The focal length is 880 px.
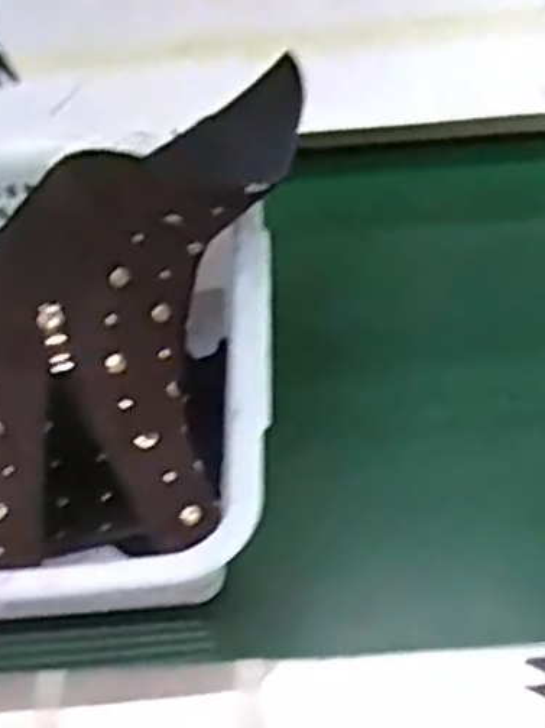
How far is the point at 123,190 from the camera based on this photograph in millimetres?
514

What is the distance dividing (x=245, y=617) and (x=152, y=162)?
10.52 inches

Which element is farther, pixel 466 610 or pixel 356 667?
pixel 466 610

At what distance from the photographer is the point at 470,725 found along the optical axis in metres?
0.40

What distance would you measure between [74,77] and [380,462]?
0.41m

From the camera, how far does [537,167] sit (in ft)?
2.17

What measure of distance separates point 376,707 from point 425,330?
0.860 feet

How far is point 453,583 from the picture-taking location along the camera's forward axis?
0.54m

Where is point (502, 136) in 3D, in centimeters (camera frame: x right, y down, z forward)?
(16.8, -15.8, 67.2)

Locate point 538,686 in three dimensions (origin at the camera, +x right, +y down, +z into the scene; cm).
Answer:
(13.4, 16.1, 41.0)

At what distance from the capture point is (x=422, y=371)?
57.4 centimetres

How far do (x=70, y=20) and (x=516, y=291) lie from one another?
807 millimetres

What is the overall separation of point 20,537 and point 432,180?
36.5 centimetres

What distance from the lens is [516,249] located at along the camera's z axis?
632mm

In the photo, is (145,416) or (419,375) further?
(419,375)

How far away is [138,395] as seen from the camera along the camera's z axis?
20.18 inches

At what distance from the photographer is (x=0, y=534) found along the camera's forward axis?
0.50m

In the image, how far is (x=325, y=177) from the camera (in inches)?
23.77

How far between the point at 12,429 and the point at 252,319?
145 millimetres

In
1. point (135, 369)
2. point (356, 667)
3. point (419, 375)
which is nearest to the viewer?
point (356, 667)

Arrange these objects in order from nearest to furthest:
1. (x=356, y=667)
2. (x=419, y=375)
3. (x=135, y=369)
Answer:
(x=356, y=667), (x=135, y=369), (x=419, y=375)

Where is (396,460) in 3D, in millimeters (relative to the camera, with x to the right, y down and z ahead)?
(78, 61, 548)
